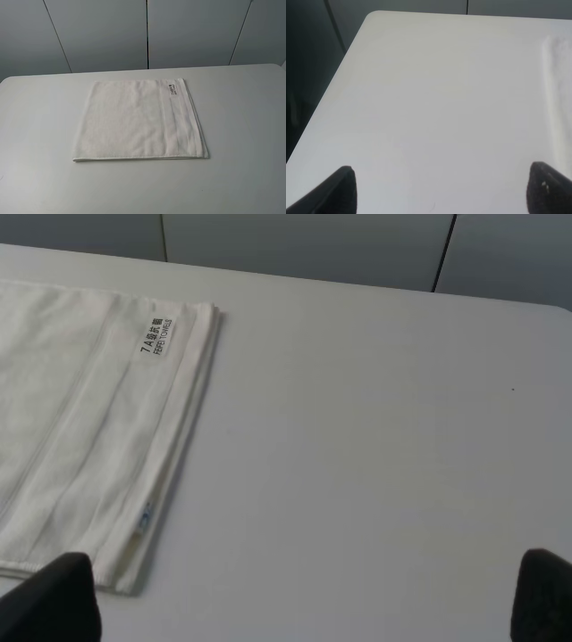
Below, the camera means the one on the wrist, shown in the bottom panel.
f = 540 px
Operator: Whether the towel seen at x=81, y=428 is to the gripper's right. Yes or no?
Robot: no
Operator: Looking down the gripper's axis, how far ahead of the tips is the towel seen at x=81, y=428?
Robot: about 0.343m
